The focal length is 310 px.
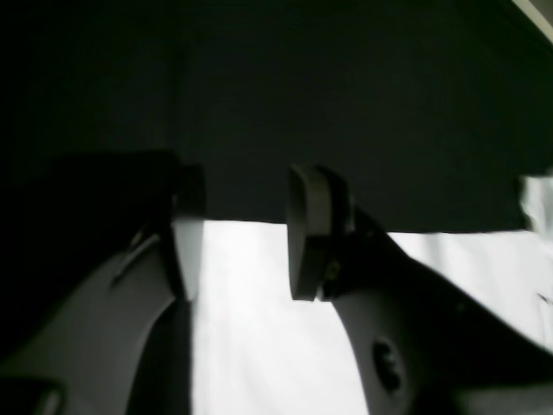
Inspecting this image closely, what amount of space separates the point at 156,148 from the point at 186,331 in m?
0.093

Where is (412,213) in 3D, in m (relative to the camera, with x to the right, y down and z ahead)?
(0.107, 0.005, 0.258)

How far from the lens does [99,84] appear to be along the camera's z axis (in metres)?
0.150

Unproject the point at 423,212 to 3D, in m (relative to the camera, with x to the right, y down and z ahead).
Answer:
(0.120, 0.004, 0.266)

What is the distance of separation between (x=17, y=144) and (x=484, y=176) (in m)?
0.380

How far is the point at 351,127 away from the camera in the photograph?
245 millimetres

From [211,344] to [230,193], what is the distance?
0.261ft

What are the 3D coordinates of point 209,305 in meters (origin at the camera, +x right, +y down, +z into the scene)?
(-0.034, 0.050, 0.156)

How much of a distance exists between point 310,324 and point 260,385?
4.4 cm

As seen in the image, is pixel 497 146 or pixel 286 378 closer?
pixel 286 378

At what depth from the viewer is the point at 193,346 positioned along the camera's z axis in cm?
14.7

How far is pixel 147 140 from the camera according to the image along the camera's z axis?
0.517 ft

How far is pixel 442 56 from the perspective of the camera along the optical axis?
0.344 meters

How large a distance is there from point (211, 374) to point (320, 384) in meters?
0.068

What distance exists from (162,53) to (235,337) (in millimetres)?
160

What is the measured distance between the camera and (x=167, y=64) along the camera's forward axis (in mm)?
173

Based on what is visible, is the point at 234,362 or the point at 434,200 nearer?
the point at 234,362

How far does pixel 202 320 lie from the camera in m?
0.152

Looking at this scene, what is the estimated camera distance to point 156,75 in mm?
168

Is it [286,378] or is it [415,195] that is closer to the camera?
[286,378]

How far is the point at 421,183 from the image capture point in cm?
27.4
